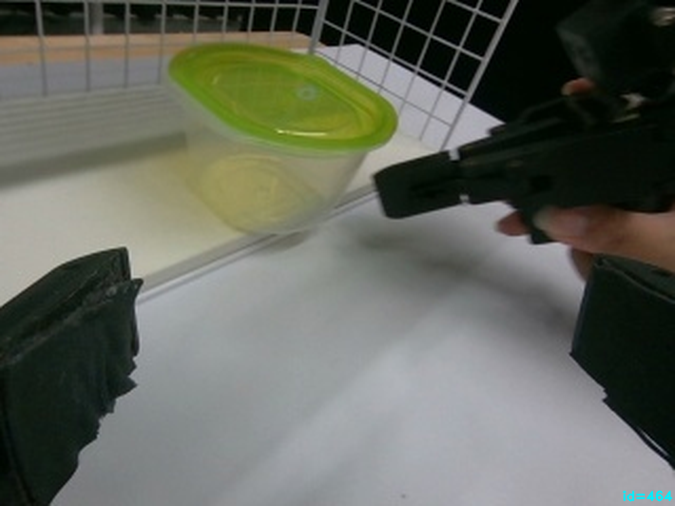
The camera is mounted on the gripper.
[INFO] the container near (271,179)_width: 93 millimetres.
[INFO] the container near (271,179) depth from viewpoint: 203 millimetres.
